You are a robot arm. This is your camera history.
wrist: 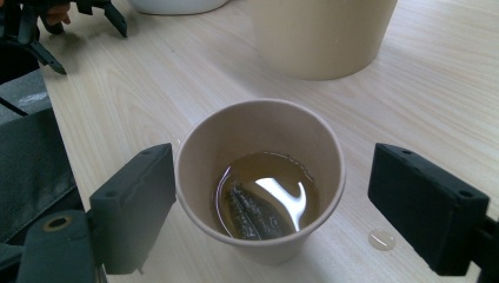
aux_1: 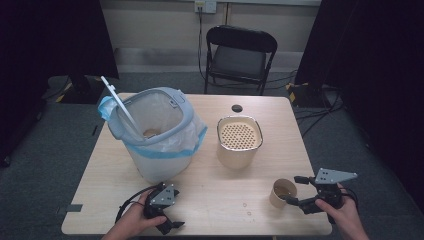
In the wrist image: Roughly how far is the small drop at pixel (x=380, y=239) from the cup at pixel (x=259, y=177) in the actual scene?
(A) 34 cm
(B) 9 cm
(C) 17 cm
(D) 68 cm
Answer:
(B)
